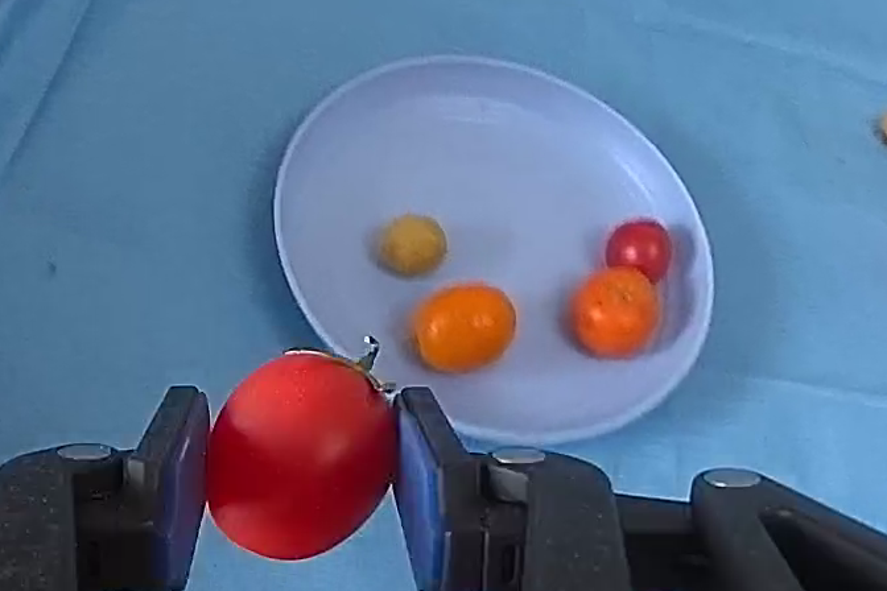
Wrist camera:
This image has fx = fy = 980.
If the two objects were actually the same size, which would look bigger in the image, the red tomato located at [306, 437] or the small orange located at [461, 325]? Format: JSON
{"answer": "the red tomato"}

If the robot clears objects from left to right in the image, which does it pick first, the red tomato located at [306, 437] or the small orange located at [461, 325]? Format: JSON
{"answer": "the red tomato"}

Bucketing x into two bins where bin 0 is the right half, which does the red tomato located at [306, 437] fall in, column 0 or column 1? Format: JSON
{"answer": "column 1"}

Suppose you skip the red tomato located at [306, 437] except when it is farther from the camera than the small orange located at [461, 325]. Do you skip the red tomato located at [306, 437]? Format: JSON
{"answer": "yes"}

